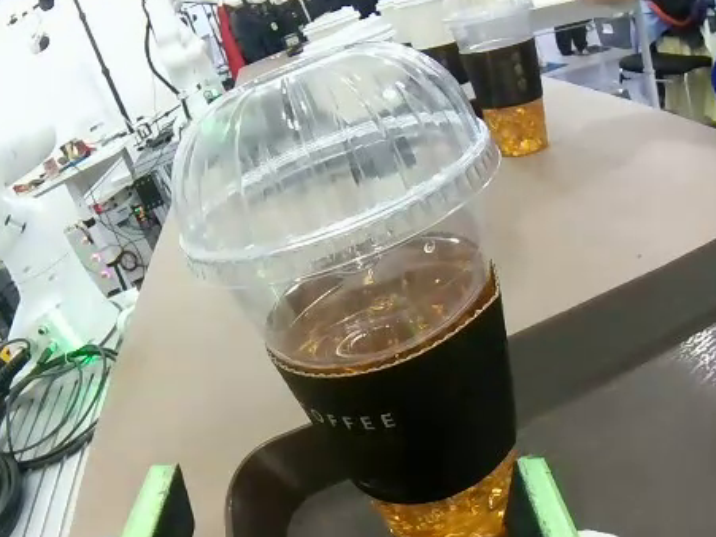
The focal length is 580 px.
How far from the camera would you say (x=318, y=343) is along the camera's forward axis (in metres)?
0.145

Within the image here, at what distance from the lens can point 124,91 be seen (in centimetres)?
257.8

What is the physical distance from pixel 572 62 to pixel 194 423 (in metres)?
4.972

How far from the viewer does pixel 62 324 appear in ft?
2.593

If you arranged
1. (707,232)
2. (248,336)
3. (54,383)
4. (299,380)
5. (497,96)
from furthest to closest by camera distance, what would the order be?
(54,383)
(497,96)
(248,336)
(707,232)
(299,380)

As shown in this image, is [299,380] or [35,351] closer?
[299,380]

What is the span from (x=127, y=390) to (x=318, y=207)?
0.345 m

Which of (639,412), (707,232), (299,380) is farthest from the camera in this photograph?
(707,232)

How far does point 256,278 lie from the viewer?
5.08 inches

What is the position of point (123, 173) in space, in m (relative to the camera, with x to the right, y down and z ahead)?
(-1.034, -0.429, 2.385)

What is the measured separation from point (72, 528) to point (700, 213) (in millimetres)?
461

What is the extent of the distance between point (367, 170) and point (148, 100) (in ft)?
9.316

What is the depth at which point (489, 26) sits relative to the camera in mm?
483

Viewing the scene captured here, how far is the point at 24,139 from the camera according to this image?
0.746m

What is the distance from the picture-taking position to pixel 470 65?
519mm

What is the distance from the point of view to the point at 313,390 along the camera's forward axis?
153 mm

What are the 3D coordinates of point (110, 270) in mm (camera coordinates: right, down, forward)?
(-1247, -2, 2727)

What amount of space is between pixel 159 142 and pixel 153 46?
0.440 metres

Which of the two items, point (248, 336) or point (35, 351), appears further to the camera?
point (35, 351)

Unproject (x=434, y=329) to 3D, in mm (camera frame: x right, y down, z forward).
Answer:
(19, 15, 145)

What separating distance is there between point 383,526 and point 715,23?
3.022m

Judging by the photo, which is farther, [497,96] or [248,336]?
[497,96]

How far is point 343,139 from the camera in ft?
0.428
